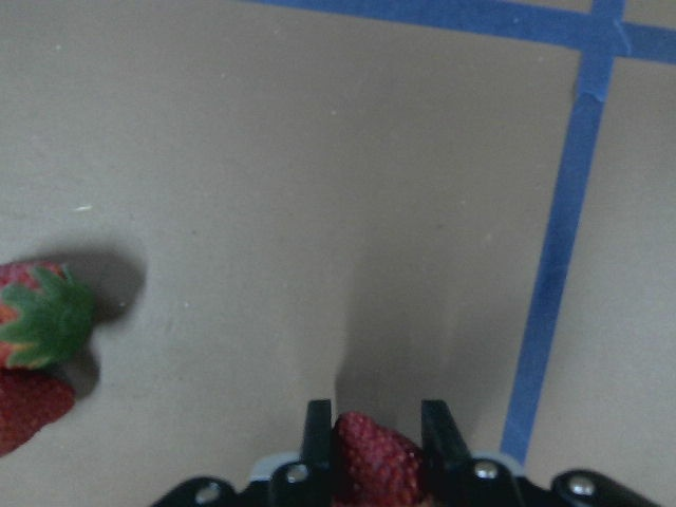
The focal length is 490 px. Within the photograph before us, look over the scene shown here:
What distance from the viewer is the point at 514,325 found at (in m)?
0.162

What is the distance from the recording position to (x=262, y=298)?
158 mm

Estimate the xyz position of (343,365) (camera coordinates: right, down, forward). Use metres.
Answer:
(0.001, 0.037, 0.163)

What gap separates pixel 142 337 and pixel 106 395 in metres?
0.024

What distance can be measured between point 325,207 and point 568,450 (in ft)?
0.393

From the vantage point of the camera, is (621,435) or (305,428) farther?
(621,435)

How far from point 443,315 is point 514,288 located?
2.5 centimetres

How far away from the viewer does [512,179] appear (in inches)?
6.02

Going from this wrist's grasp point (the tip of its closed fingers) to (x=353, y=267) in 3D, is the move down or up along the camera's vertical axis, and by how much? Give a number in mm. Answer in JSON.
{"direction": "up", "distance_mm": 54}

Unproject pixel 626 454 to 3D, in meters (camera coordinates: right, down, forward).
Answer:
(0.101, 0.070, 0.172)

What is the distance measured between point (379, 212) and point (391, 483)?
7.7cm

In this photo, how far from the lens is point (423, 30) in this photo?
5.67 inches

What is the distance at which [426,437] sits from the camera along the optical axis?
14.8 cm

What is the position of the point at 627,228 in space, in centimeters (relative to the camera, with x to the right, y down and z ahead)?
(9.2, -0.8, 15.7)

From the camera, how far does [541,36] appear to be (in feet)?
0.476

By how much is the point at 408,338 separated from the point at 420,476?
1.72 inches

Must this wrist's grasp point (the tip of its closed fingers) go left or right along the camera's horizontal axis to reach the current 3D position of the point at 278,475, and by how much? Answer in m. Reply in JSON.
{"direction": "left", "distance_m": 0.026}

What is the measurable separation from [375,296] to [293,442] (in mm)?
58

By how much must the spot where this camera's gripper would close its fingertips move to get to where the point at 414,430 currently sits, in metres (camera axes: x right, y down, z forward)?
(0.014, 0.002, 0.008)

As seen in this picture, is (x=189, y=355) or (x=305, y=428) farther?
(x=189, y=355)

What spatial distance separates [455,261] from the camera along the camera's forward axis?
0.516 ft

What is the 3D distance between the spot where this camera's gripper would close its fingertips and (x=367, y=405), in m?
0.009

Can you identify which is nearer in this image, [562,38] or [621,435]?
[562,38]

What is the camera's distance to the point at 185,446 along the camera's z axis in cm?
16.7

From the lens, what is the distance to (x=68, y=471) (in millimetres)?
168
